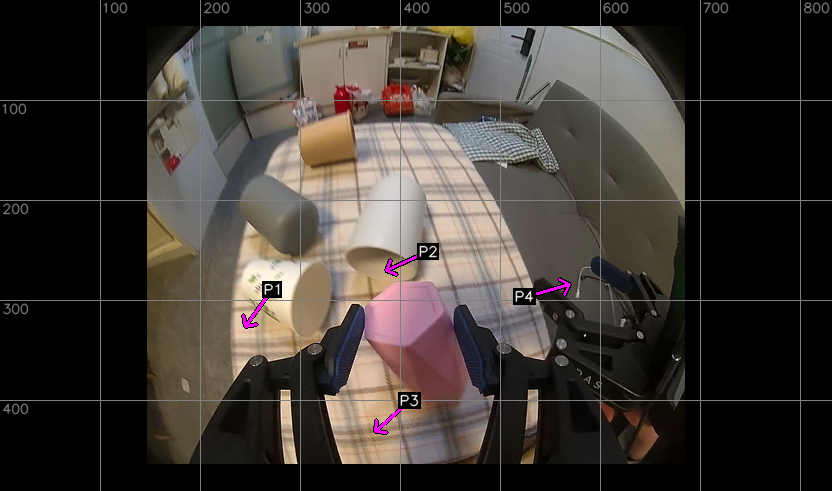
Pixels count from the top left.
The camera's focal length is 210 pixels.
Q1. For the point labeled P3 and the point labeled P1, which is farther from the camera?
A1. The point labeled P1.

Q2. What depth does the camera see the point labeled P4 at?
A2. About 47.9 centimeters.

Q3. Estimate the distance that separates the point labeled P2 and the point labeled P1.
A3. About 19.1 centimeters.

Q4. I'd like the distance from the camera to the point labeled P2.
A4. About 23.1 centimeters.

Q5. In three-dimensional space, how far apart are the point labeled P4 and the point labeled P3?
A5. About 61.7 centimeters.

